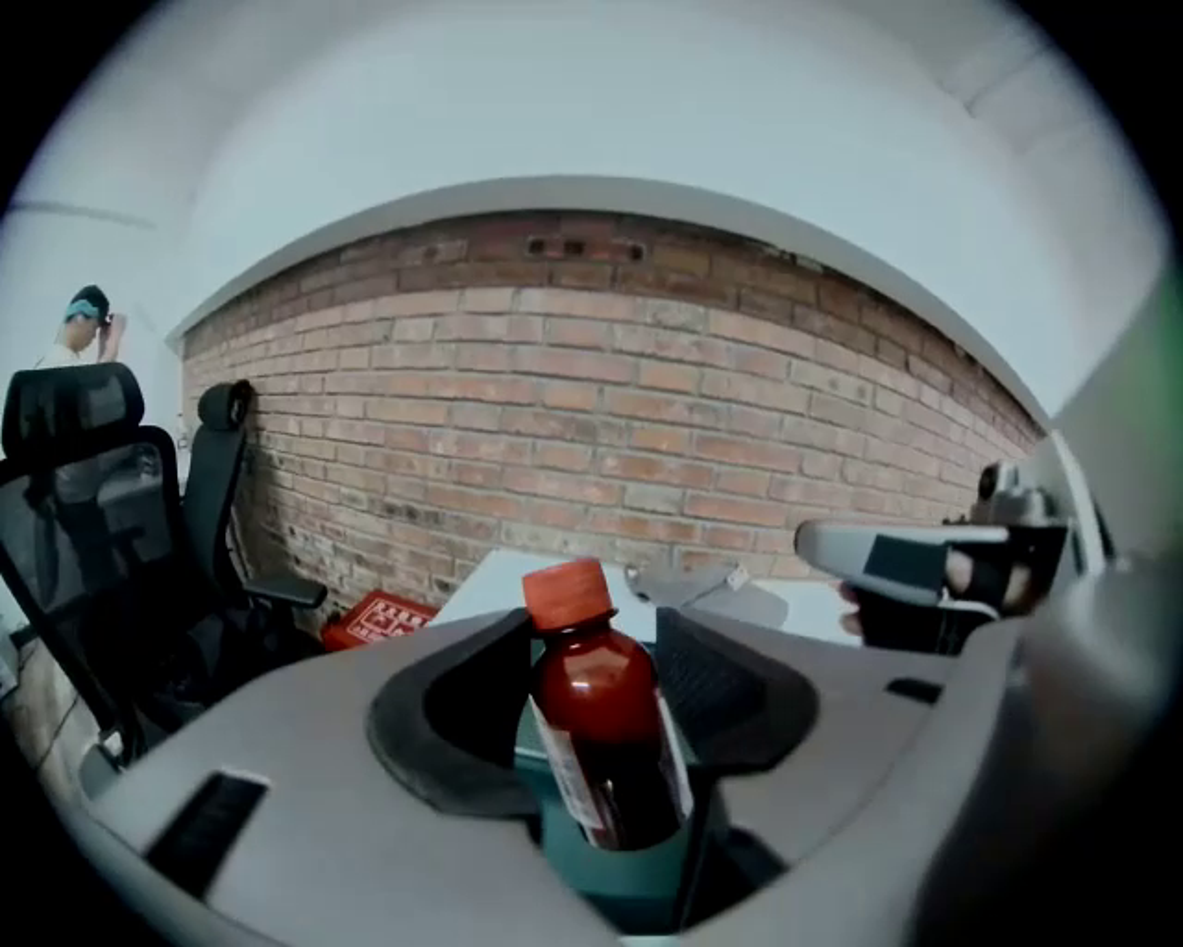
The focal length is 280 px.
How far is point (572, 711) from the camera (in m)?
0.07
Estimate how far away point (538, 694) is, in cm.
7.8
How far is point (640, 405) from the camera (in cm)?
50.4
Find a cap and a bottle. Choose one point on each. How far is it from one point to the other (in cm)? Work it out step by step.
Cap: pixel (568, 592), depth: about 8.3 cm
Bottle: pixel (605, 725), depth: about 6.8 cm
Gap across the image: about 4.2 cm
Depth gap = 8.3 - 6.8 = 1.5 cm
Total distance = sqrt(gap across the image^2 + depth gap^2) = sqrt(4.2^2 + 1.5^2) = 4.5 cm
